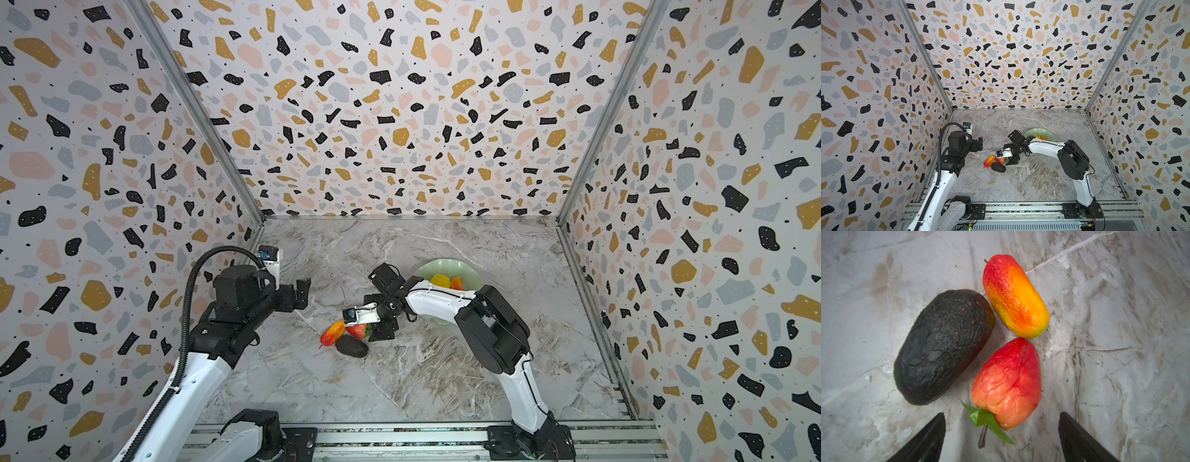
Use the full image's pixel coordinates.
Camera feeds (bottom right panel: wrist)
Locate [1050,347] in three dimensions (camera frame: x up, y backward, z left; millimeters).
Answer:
(-4, -147, -54)

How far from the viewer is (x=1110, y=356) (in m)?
0.162

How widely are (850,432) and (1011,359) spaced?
0.454 feet

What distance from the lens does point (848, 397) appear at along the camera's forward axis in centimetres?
10.5

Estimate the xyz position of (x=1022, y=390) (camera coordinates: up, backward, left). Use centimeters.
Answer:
(-3.0, -9.1, -1.4)

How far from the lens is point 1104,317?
16.9 centimetres

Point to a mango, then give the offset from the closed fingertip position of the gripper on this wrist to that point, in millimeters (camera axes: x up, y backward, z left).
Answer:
[1014, 295], offset (90, -16, -12)

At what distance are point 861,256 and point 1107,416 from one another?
0.985 ft

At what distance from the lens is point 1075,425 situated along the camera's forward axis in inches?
3.07

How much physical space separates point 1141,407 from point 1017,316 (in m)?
0.191

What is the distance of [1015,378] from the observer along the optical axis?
0.297 ft

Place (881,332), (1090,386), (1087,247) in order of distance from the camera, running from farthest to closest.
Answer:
1. (1087,247)
2. (1090,386)
3. (881,332)

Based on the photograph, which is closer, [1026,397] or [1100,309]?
[1026,397]

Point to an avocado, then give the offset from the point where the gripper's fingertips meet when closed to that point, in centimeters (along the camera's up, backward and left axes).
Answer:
(942, 347), offset (4.9, 1.2, 3.7)

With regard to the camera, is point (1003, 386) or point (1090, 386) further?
point (1090, 386)

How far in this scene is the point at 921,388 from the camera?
8.2 centimetres

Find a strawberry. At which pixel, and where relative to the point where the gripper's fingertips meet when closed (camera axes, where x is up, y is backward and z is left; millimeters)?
[1006, 383], offset (26, 7, -4)

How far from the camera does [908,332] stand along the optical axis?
12.1cm

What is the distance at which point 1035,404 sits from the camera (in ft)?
0.313
